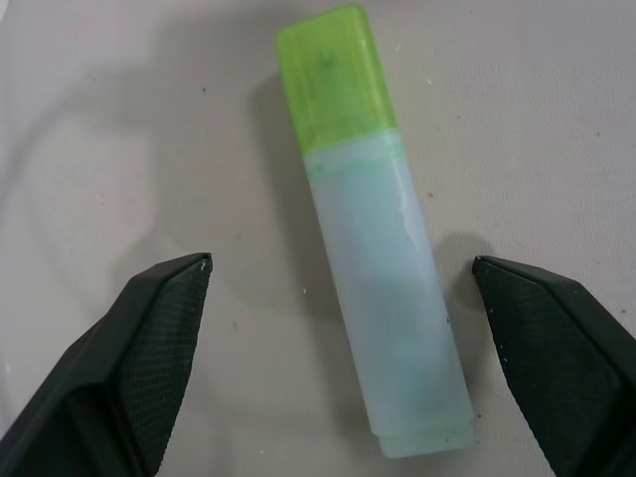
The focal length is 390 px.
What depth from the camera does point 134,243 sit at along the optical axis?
0.130 metres

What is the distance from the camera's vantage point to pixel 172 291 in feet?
0.253

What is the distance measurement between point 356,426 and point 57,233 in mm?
123

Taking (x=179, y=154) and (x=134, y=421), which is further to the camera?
(x=179, y=154)

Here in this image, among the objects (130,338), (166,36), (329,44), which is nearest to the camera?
(130,338)

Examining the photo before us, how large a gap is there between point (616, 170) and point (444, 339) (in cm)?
6.1

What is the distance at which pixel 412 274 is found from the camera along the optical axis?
0.303ft

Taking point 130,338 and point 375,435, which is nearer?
point 130,338

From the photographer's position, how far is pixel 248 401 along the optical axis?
0.112 m

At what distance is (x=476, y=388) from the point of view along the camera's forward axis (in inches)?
3.81

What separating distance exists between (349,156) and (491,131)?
41 millimetres

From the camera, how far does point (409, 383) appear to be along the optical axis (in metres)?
0.089

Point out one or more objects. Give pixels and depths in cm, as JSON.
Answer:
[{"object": "marker", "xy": [382, 298], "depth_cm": 9.2}]

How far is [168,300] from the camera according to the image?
0.075 m

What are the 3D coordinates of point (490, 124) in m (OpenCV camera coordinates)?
(0.046, -0.031, 0.104)

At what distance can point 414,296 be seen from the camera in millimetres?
92

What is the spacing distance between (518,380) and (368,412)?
35 mm

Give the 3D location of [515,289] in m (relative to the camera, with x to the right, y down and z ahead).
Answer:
(0.043, 0.011, 0.084)
